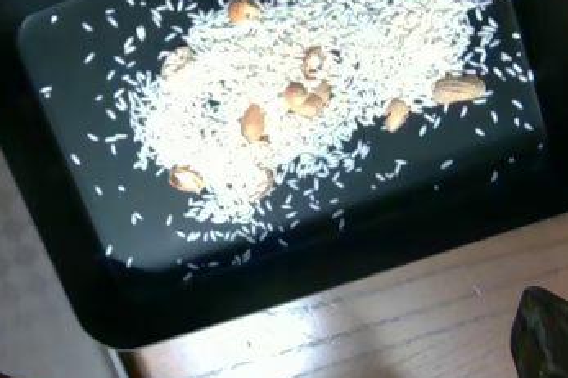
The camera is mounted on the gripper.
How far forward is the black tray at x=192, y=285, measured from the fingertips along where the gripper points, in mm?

Approx. 167 millimetres.

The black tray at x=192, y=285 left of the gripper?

Yes.

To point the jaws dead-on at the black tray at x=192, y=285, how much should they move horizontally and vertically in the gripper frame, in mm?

30 millimetres to the left, then 130 millimetres down.

